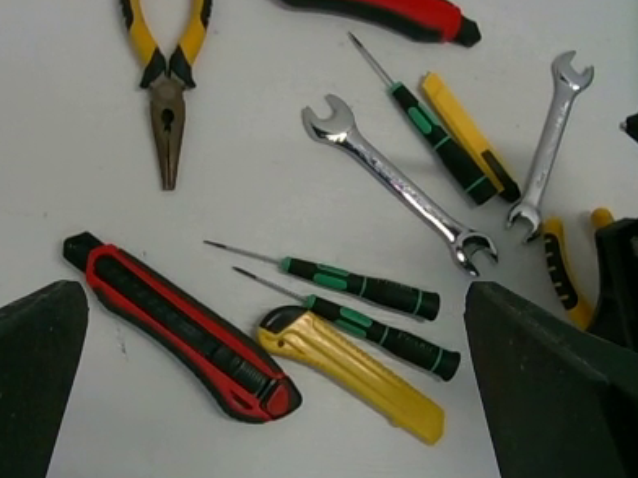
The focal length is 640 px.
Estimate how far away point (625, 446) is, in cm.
7.9
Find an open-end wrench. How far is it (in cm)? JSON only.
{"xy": [336, 130], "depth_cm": 40.7}
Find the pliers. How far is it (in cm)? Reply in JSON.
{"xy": [166, 77], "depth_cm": 39.2}
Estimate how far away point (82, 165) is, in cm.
37.8
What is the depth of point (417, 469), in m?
0.373
